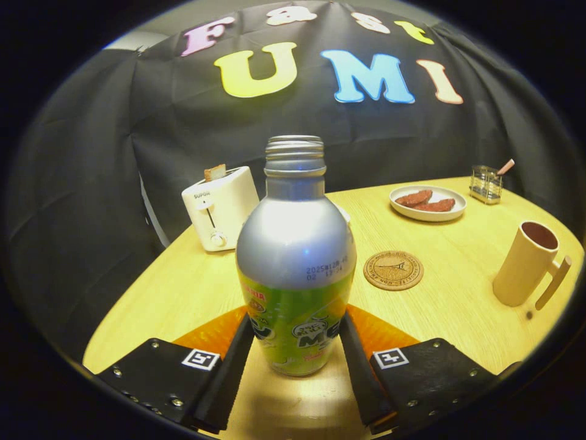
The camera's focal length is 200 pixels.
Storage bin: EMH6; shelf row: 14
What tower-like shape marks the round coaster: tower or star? Tower
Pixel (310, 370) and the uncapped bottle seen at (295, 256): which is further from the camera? That would be pixel (310, 370).
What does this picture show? A robot gripper is at a silver and green bottle on a wooden table, with a toaster, a coaster, a plate of food and a mug around it, and colorful letters on a black backdrop.
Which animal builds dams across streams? The beaver
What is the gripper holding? A silver and green metal bottle
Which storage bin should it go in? It should go in storage bin EMH6.
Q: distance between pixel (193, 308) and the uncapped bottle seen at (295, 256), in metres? Around 0.259 metres, point to point.
